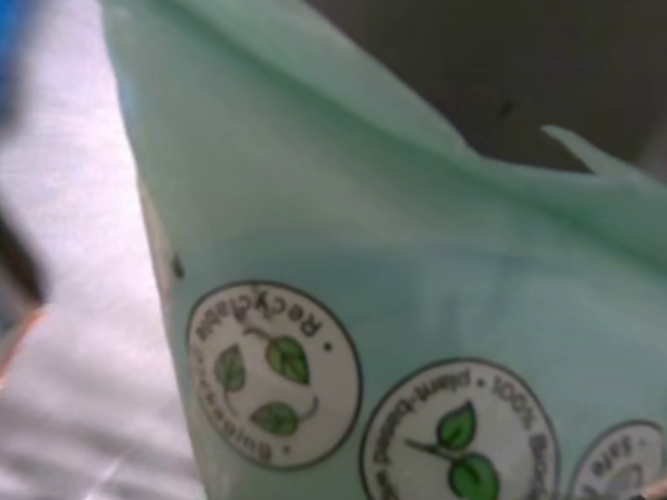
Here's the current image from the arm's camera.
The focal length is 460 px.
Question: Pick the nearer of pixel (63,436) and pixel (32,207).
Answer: Pixel (32,207).

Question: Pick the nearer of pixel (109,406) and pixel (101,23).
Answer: Pixel (101,23).

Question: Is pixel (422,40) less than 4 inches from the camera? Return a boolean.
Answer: True

